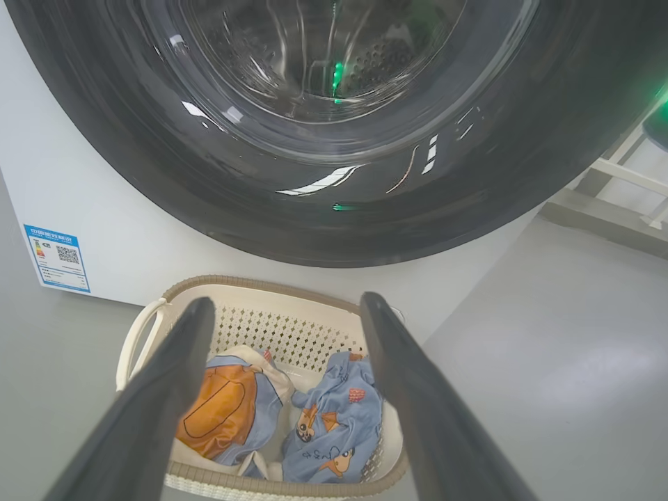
Q1. Roughly how far is the basket at (269, 289) from the glossy black washing machine door at (339, 209) in the actual scene? (Unit: millimetres)
A1. 165

Q2. the basket at (269, 289) vs the glossy black washing machine door at (339, 209), which is further away
A2. basket

Q3. The point at (160, 364) is how far from the camera? (Unit: millimetres)
A3. 72

Q4. Give the depth of the white washing machine at (81, 188) relative to the camera. (Unit: millimetres)
A4. 359

Q5. 700 mm — is the point at (465, 186) closer than that to the camera? (Y/N)
A5. Y

Q6. Give the depth of the point at (328, 454) relative to the camera. (Unit: millimetres)
A6. 364

Q7. Please estimate how far the blue label at (57, 258) lies from the white washing machine at (81, 188). (Unit: millimetres)
A7. 133

Q8. Compute the norm of the vector from the point at (487, 255) to the point at (465, 186). (Unit: millimetres)
A8. 151

